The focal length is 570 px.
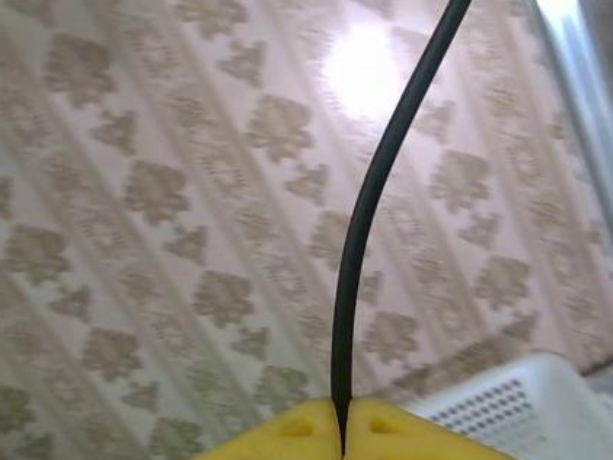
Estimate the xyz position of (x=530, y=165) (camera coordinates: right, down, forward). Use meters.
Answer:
(0.238, -0.069, 0.588)

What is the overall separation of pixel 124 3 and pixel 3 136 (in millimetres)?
173

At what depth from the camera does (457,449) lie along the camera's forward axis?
0.238 ft

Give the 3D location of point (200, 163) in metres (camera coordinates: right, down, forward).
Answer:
(-0.105, -0.066, 0.571)

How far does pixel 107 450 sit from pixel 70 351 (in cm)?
13.7

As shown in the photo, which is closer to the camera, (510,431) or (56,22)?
(56,22)

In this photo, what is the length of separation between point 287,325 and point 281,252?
88mm

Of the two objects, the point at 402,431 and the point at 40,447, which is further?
the point at 40,447

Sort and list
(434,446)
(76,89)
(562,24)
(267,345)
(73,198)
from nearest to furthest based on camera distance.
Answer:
(434,446)
(562,24)
(76,89)
(73,198)
(267,345)

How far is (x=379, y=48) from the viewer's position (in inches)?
21.25

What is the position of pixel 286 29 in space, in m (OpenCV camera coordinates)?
(-0.019, -0.188, 0.530)

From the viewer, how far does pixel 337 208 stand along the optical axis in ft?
1.952

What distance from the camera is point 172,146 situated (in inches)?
22.19

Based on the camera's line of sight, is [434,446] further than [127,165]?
No

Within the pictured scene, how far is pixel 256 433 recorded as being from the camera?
0.263 feet

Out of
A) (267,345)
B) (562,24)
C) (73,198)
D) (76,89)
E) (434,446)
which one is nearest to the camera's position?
(434,446)

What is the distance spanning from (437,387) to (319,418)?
2.088 ft

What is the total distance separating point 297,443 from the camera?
76 mm

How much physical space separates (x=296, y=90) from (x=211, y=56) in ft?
0.281

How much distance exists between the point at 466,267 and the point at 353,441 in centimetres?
57.7

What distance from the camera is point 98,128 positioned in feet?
1.817

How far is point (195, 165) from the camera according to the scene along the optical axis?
571mm

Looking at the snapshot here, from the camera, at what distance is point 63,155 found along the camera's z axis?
0.561m
